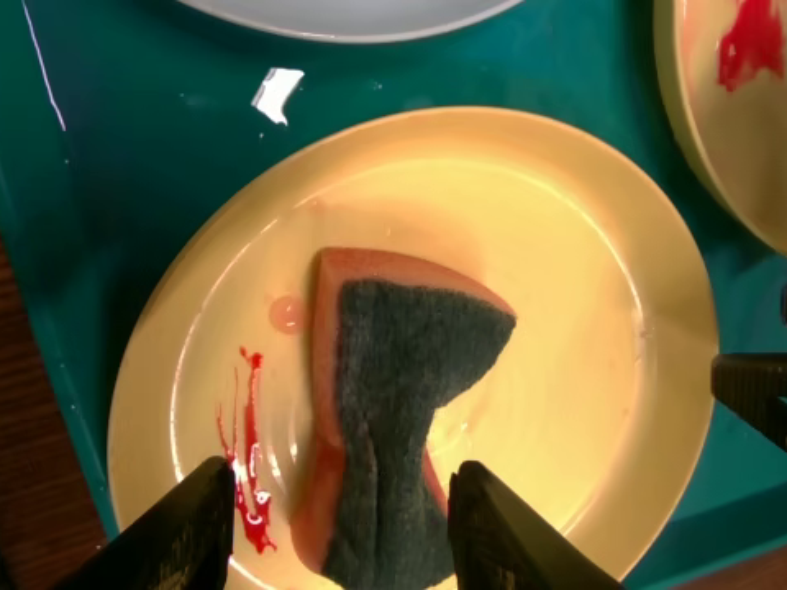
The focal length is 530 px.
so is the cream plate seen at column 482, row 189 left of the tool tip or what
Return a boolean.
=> false
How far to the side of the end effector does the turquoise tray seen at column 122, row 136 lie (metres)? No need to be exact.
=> I'd say 0.05 m to the left.
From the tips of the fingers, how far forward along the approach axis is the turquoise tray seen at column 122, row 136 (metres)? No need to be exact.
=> 0.07 m from the fingertips.
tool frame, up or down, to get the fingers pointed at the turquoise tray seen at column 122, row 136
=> Move the gripper up.
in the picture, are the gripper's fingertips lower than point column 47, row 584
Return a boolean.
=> False.
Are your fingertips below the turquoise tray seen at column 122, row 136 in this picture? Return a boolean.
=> True.
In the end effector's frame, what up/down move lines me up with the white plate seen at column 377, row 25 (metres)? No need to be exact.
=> The TCP, moving up or down in the gripper's frame to center on the white plate seen at column 377, row 25, needs to go 0.07 m up.
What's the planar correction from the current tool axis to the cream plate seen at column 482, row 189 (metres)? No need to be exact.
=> You'd move 0.04 m to the right and 0.03 m up.
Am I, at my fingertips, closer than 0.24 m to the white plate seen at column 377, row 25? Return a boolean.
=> true
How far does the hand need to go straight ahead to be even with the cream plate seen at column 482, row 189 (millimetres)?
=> About 84 mm, forward only.
